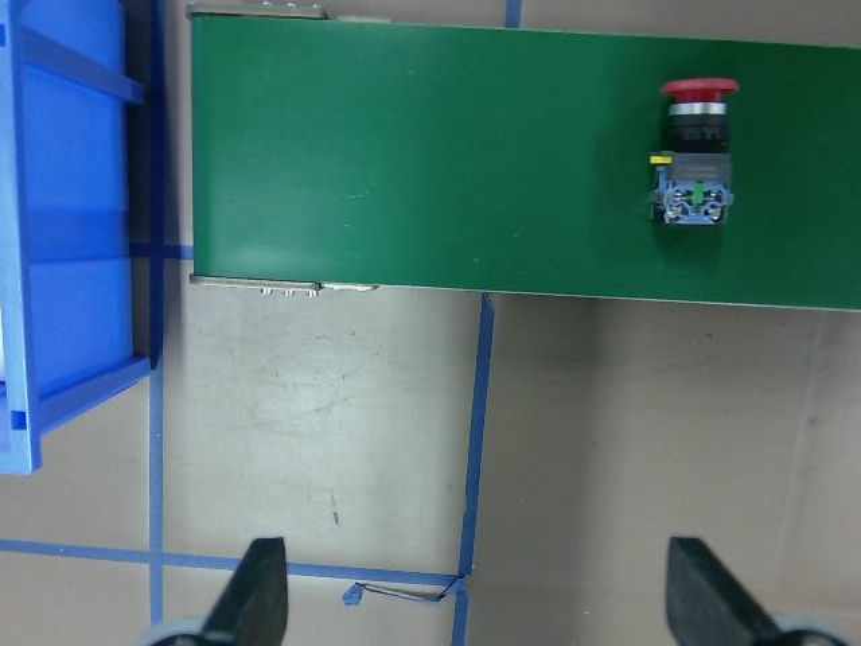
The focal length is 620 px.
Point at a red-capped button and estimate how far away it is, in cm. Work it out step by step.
Location: (689, 90)
Endpoints: (662, 91), (737, 89)
Size in the image = sqrt((737 - 662)^2 + (91 - 89)^2) = 75 px
Physical size ≈ 4.0 cm
Distance = focal length * physical size / size in the image = 620 * 4.0 / 75 = 33.1 cm
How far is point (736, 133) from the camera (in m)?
0.36
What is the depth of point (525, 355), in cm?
45.7
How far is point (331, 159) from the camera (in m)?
0.37
